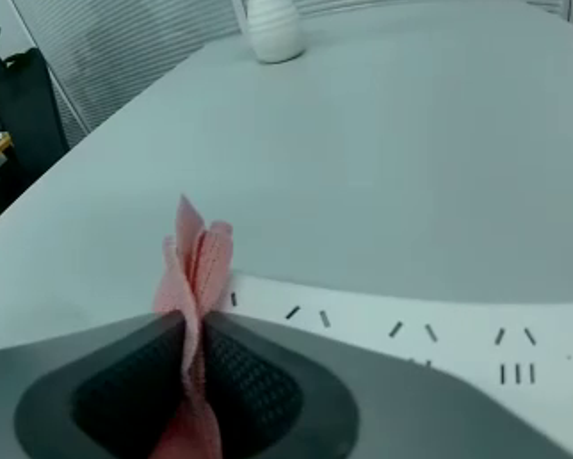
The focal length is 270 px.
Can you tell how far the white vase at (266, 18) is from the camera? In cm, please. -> about 38.6 centimeters
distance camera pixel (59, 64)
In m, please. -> about 0.925 meters
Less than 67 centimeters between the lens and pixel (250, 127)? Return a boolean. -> true
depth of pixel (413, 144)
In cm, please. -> about 22.8 centimeters
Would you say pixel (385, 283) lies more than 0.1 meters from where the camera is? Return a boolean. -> true
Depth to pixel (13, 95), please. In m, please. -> about 0.611 meters
